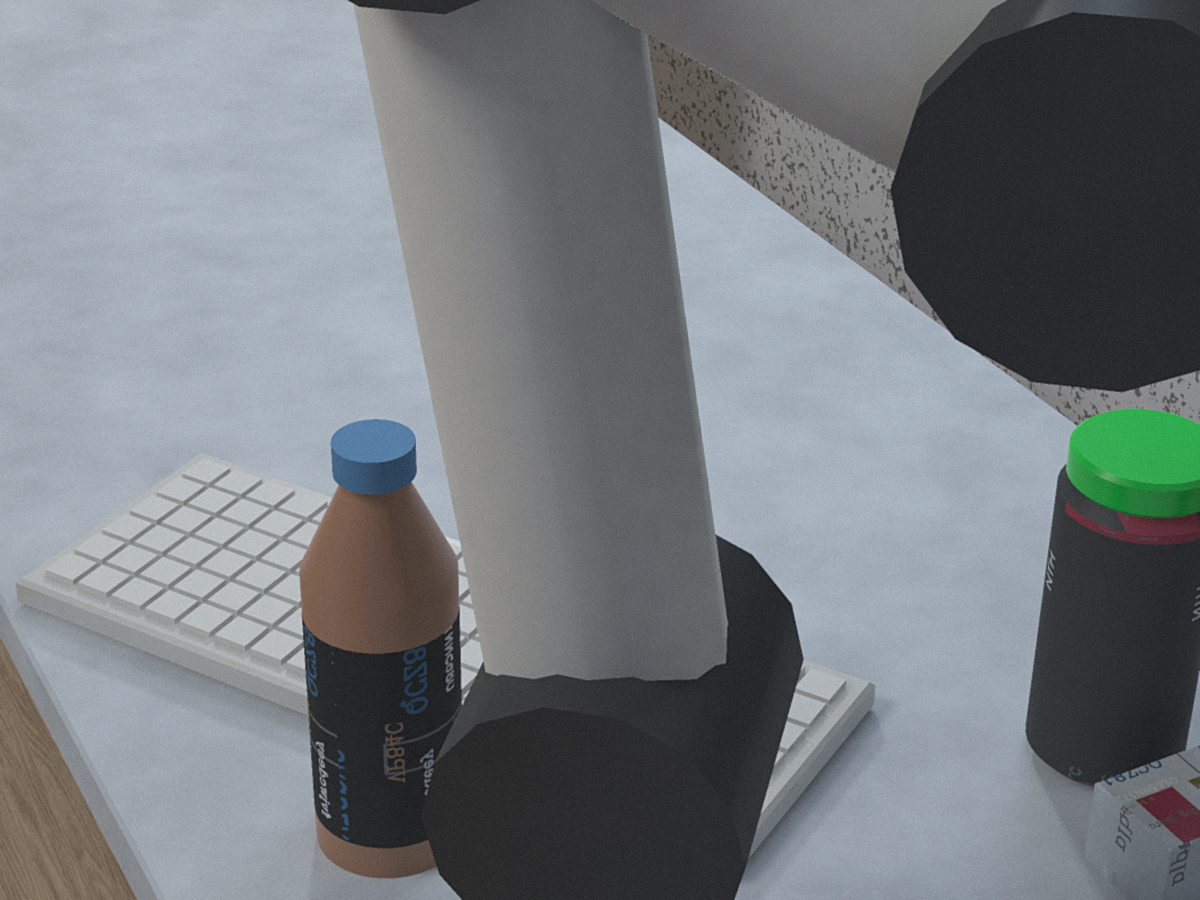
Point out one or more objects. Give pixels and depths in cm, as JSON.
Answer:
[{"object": "bottle", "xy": [378, 654], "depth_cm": 84.7}]

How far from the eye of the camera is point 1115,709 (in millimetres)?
924

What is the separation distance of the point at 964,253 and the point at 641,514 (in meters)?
0.138

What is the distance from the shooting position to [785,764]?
94.1 cm

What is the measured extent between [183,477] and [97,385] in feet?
0.428

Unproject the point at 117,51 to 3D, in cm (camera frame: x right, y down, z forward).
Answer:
(-33.0, -27.3, 161.9)

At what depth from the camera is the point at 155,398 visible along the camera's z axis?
1.213 meters

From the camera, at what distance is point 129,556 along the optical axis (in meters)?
1.058

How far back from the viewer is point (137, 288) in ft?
4.323

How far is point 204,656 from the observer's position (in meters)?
1.002

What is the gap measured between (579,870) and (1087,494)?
289mm

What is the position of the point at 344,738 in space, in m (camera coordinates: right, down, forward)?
(-0.094, 0.106, 0.870)

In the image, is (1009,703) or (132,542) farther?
(132,542)

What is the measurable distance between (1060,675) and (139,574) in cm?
40.5

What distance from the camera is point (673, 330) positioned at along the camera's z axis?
656 mm

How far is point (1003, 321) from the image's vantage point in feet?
1.893

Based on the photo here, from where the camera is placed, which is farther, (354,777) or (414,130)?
(354,777)
